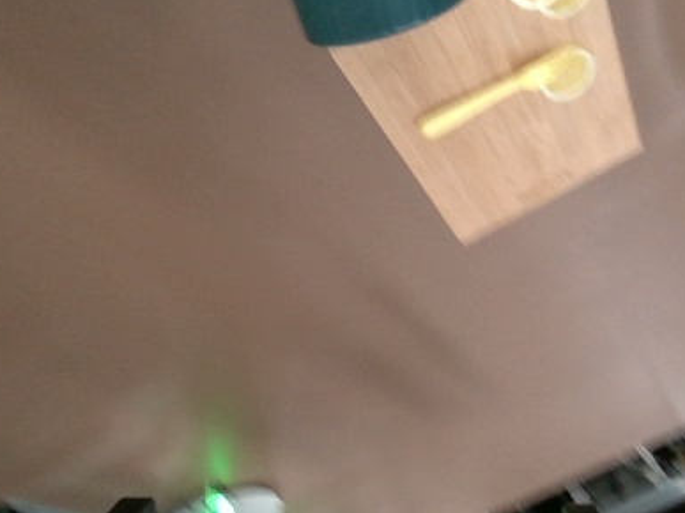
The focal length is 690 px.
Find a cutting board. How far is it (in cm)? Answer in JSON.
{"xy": [533, 149], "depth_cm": 75.2}
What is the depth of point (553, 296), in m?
1.025
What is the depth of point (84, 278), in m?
0.728
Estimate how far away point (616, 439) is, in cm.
157.7
